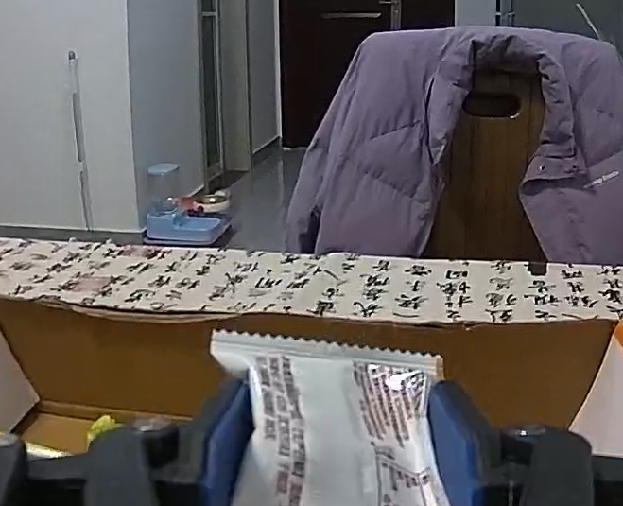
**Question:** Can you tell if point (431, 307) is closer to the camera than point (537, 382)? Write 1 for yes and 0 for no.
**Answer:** 0

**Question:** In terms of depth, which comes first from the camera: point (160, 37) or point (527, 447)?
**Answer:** point (527, 447)

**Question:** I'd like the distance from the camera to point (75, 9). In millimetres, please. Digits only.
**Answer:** 2576

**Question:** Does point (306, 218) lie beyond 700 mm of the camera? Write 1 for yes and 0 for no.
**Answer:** 1

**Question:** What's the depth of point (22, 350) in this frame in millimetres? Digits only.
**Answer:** 354

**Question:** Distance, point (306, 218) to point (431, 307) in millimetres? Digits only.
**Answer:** 706

